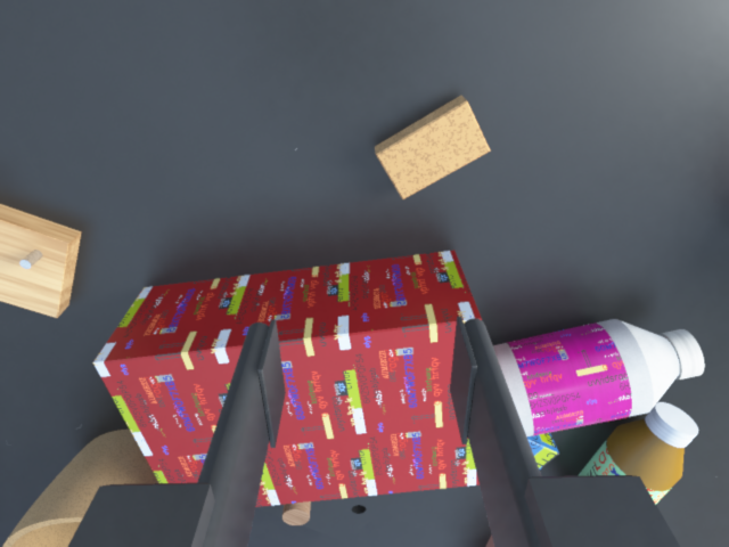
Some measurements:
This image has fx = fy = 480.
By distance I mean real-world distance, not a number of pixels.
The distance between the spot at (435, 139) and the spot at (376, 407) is 14.7 cm.
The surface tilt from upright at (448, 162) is 90°.
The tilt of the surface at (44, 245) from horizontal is 1°.
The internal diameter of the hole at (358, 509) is 1.3 cm.
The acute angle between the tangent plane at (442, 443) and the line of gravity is 90°.
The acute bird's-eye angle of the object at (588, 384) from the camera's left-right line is 15°.
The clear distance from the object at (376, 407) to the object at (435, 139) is 4.3 cm.
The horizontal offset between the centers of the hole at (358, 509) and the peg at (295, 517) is 5.3 cm.
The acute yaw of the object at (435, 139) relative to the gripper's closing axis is 30°.
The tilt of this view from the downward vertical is 31°.
